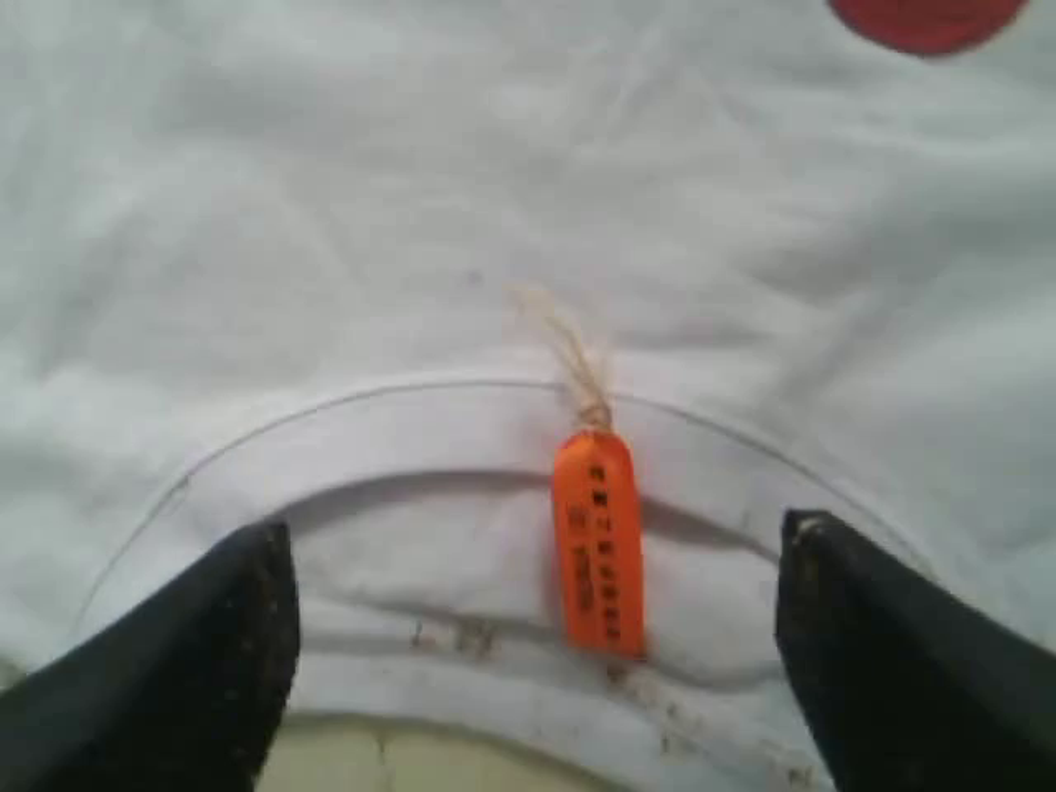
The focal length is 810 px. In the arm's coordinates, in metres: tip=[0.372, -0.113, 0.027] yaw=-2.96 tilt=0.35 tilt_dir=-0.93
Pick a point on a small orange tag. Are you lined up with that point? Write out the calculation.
Small orange tag: pixel (596, 494)
Where the gripper would land: (562, 520)
Error right in the picture ≈ 0.006 m
Error up in the picture ≈ 0.005 m
Picture right, in the arm's axes = (cos(yaw), sin(yaw)) = (cos(-2.96), sin(-2.96)) = (-0.984, -0.181)
Picture up, in the arm's axes = (-sin(yaw), cos(yaw)) = (0.181, -0.984)
Move = error right × picture right + error up × picture up = 0.006 × (-0.984, -0.181) + 0.005 × (0.181, -0.984) = (-0.005, -0.006) m
Goal = tip + move = (0.372, -0.113) + (-0.005, -0.006) = (0.367, -0.119) m
Length of the move = √((-0.005)² + (-0.006)²) = 0.008 m
Lined up (within 0.02 m)? 0.008 < 0.02, so yes
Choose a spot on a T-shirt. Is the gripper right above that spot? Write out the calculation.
T-shirt: pixel (276, 210)
Where the gripper would land: (562, 520)
Error right in the picture ≈ -0.063 m
Error up in the picture ≈ 0.060 m
Picture right, in the arm's axes = (cos(yaw), sin(yaw)) = (cos(-2.96), sin(-2.96)) = (-0.984, -0.181)
Picture up, in the arm's axes = (-sin(yaw), cos(yaw)) = (0.181, -0.984)
Move = error right × picture right + error up × picture up = -0.063 × (-0.984, -0.181) + 0.060 × (0.181, -0.984) = (0.073, -0.048) m
Goal = tip + move = (0.372, -0.113) + (0.073, -0.048) = (0.445, -0.161) m
Length of the move = √(0.073² + (-0.048)²) = 0.087 m
Lined up (within 0.02 m)? 0.087 ≥ 0.02, so no
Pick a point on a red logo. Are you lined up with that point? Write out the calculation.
Red logo: pixel (911, 25)
Where the gripper would land: (562, 520)
Error right in the picture ≈ 0.062 m
Error up in the picture ≈ 0.091 m
Picture right, in the arm's axes = (cos(yaw), sin(yaw)) = (cos(-2.96), sin(-2.96)) = (-0.984, -0.181)
Picture up, in the arm's axes = (-sin(yaw), cos(yaw)) = (0.181, -0.984)
Move = error right × picture right + error up × picture up = 0.062 × (-0.984, -0.181) + 0.091 × (0.181, -0.984) = (-0.045, -0.101) m
Goal = tip + move = (0.372, -0.113) + (-0.045, -0.101) = (0.327, -0.214) m
Length of the move = √((-0.045)² + (-0.101)²) = 0.111 m
Lined up (within 0.02 m)? 0.111 ≥ 0.02, so no
